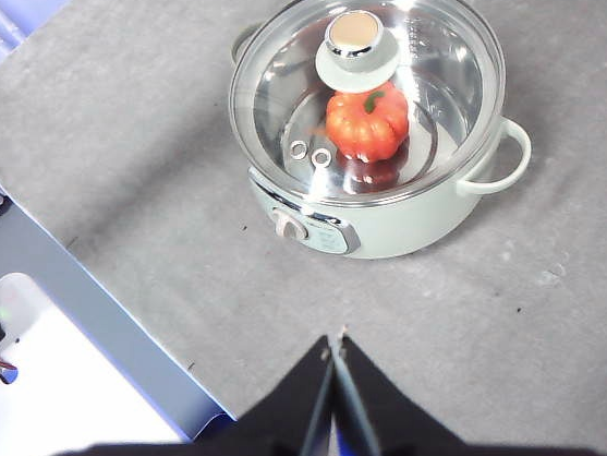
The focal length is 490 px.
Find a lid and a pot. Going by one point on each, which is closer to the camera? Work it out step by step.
Lid: pixel (389, 140), depth ≈ 46.6 cm
Pot: pixel (327, 200), depth ≈ 39.3 cm
Depths: 39.3 < 46.6
Answer: pot
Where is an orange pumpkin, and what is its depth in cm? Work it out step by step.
Pixel: (365, 122)
Edge pixels: (326, 132), (406, 116)
Size in the image = √((406 - 326)² + (132 - 116)²) = 82 px
Real size ≈ 8.0 cm
Depth = focal length × real size / size in the image = 490 × 8.0 / 82 = 47.8 cm
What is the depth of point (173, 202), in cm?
58.0
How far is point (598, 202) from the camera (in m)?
0.501
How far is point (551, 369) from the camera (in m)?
0.449
